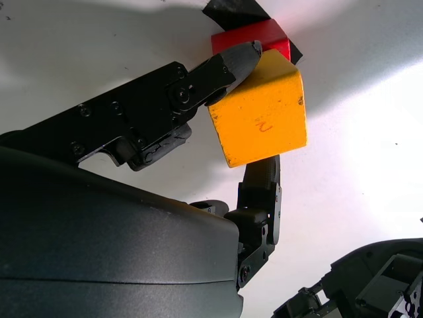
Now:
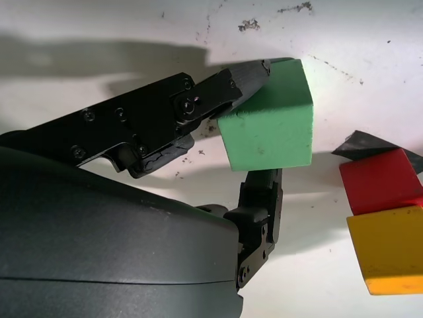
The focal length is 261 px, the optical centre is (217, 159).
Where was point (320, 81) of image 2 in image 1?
out of view
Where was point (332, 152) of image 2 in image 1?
[203, 11]
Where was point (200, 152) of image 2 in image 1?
out of view
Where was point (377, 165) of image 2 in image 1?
[246, 30]
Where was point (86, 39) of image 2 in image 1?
out of view
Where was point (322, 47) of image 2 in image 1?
out of view
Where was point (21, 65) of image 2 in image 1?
out of view
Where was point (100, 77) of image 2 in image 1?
out of view
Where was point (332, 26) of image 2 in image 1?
out of view
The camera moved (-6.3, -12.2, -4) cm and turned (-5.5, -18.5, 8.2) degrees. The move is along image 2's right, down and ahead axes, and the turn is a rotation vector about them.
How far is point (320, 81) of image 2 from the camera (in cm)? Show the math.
Same point in image 1: out of view, so can't triangulate
Depth by eye: about 16.3 cm
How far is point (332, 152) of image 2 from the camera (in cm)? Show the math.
Same point in image 1: (203, 11)
Lens distortion: small
Without the rotation = (203, 11) rotated by (5.5, 18.5, -8.2) degrees = (265, -31)
Parallax in y = -31 - 152 = -183 px
Pixels from centre = -31 - 159 = -190 px
Depth = (focal length * move down - pixels from centre * move ahead) / parallax = (261 * (-12.2) - (-190) * (-4)) / (-183) = (-3184.2 - 760) / (-183) = -3944.2 / (-183) = 21.6 cm
